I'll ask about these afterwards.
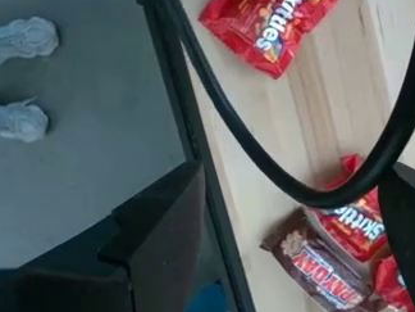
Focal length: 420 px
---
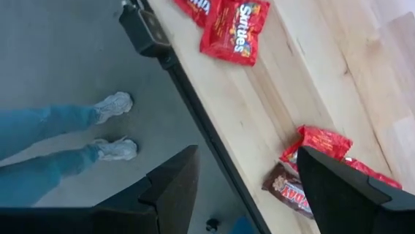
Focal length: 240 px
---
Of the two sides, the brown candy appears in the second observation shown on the right.
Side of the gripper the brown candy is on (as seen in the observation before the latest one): right
